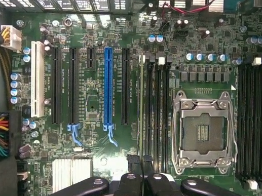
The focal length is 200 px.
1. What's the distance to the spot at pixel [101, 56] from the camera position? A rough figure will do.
24 centimeters.
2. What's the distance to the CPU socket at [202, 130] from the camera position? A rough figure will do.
24 centimeters.
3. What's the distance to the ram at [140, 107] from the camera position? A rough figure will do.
23 centimeters.
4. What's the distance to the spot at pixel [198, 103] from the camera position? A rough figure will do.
24 centimeters.
